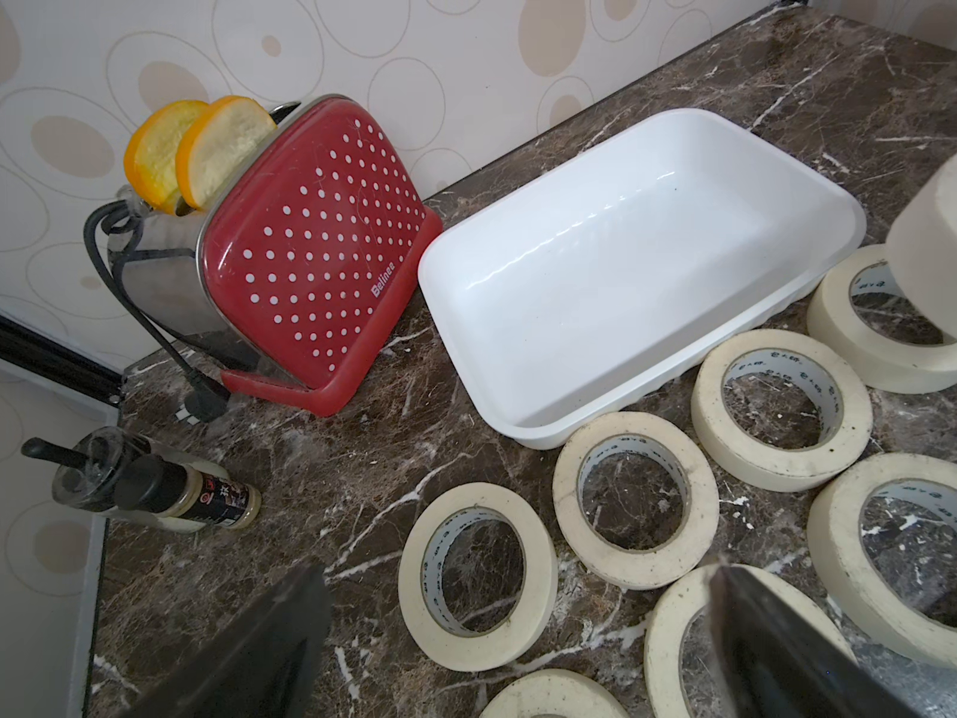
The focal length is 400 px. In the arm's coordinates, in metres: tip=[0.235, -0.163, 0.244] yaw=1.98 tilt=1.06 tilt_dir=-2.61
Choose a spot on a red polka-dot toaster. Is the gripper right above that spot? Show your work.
Red polka-dot toaster: pixel (316, 235)
Spot straight below the gripper: (589, 621)
Gap right in the image: about -0.201 m
Gap up in the image: about 0.269 m
Image right, in the arm's axes = (cos(yaw), sin(yaw)) = (cos(1.98), sin(1.98)) = (-0.398, 0.917)
Image up, in the arm's axes = (-sin(yaw), cos(yaw)) = (-0.917, -0.398)
Move = gap right * image right + gap up * image up = -0.201 * (-0.398, 0.917) + 0.269 * (-0.917, -0.398) = (-0.167, -0.291) m
Target = tip + move = (0.235, -0.163) + (-0.167, -0.291) = (0.068, -0.454) m
Distance to move = sqrt((-0.167)^2 + (-0.291)^2) = 0.336 m
Lined up (within 0.02 m)? 0.336 >= 0.02, so no
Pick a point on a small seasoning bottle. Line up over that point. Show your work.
Small seasoning bottle: pixel (160, 487)
Spot straight below the gripper: (589, 621)
Gap right in the image: about -0.314 m
Gap up in the image: about 0.083 m
Image right, in the arm's axes = (cos(yaw), sin(yaw)) = (cos(1.98), sin(1.98)) = (-0.398, 0.917)
Image up, in the arm's axes = (-sin(yaw), cos(yaw)) = (-0.917, -0.398)
Move = gap right * image right + gap up * image up = -0.314 * (-0.398, 0.917) + 0.083 * (-0.917, -0.398) = (0.049, -0.321) m
Target = tip + move = (0.235, -0.163) + (0.049, -0.321) = (0.284, -0.484) m
Distance to move = sqrt(0.049^2 + (-0.321)^2) = 0.325 m
Lined up to begin with (within 0.02 m)? 0.325 >= 0.02, so no
